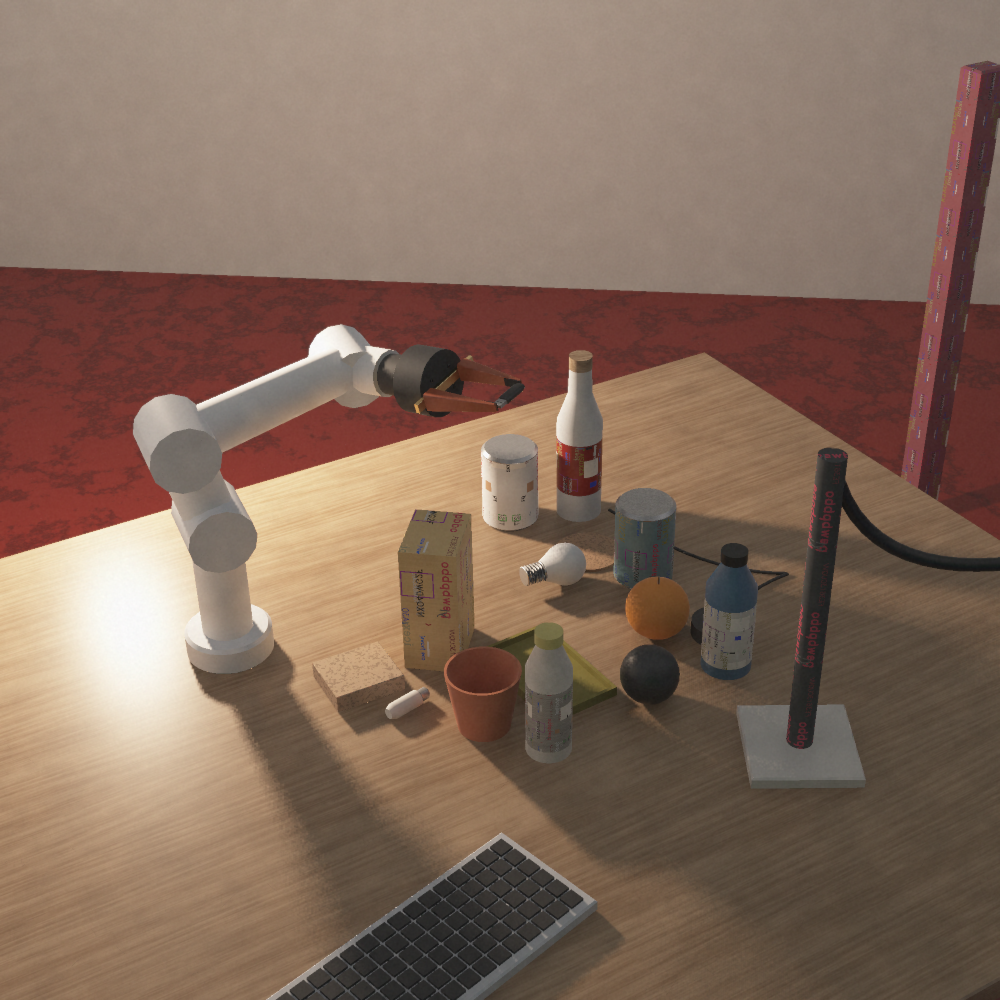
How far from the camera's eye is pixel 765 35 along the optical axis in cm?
370.7

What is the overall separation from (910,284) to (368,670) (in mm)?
2695

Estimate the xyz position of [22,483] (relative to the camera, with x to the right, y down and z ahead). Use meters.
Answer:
(-1.038, -0.036, 3.305)

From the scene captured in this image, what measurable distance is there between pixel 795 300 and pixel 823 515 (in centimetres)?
268.3

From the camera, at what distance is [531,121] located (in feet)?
12.781

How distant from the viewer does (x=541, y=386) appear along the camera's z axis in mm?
3649

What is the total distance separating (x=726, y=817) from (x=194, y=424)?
0.685 metres

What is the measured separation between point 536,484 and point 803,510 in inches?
14.30

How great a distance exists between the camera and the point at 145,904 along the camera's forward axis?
1460mm

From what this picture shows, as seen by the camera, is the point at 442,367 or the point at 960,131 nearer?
the point at 442,367

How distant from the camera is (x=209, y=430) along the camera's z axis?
5.300 feet

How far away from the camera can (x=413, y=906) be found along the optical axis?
143.0cm

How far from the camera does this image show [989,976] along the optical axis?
137.1cm

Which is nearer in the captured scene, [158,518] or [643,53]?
[158,518]

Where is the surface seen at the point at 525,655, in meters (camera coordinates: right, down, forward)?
(0.030, 0.181, 1.773)

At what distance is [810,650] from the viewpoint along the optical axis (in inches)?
60.68

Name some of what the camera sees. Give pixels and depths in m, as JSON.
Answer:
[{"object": "keyboard", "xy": [454, 933], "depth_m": 1.405}, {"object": "bottle", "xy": [729, 616], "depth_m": 1.686}]

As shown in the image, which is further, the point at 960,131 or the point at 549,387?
the point at 549,387
